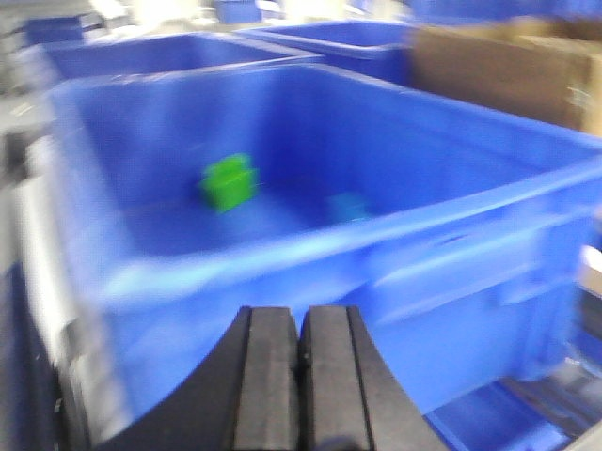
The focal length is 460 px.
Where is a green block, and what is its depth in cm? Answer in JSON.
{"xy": [229, 181], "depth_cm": 56.9}
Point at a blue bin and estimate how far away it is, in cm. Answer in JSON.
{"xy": [311, 249], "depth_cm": 21.3}
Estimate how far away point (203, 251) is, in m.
0.498
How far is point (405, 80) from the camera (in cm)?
69.5
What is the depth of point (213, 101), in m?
0.574
